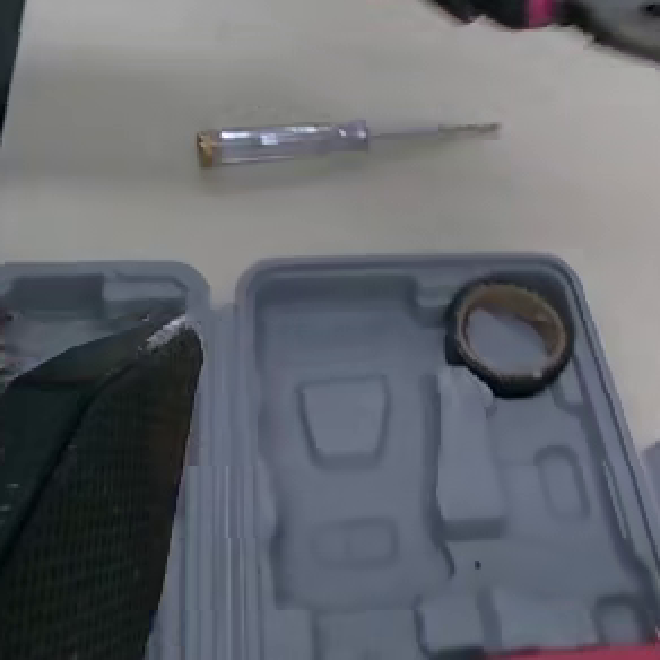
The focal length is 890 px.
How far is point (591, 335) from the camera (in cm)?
29.5
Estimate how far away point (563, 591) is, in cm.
25.4
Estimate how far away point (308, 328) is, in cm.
30.1
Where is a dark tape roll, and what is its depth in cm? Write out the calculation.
Pixel: (500, 297)
Edges: (452, 299), (558, 371)
Size in the image = √((558 − 452)² + (371 − 299)²) = 128 px
Real size ≈ 4.3 cm
Distance from the camera = focal length × real size ÷ size in the image = 890 × 4.3 ÷ 128 = 29.9 cm
